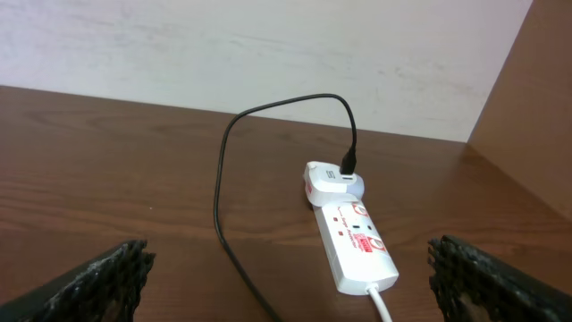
With a tolerance of 1.9 in, is the gripper pointed at the long thin black charger at 349,161? Write 1 for yes and 0 for no.
Answer:
0
How far ahead, along the approach direction, is the long thin black charger at 349,161 from the gripper fingers?
Answer:
approximately 9.8 in
